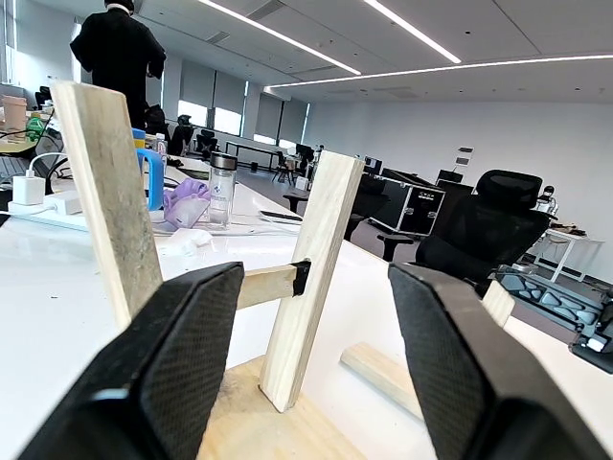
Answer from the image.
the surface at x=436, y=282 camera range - 7.5 centimetres.
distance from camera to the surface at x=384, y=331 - 45.1 centimetres.
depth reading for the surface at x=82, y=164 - 11.2 centimetres.
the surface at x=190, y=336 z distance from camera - 6.5 centimetres.
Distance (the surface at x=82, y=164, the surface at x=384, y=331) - 42.5 centimetres.
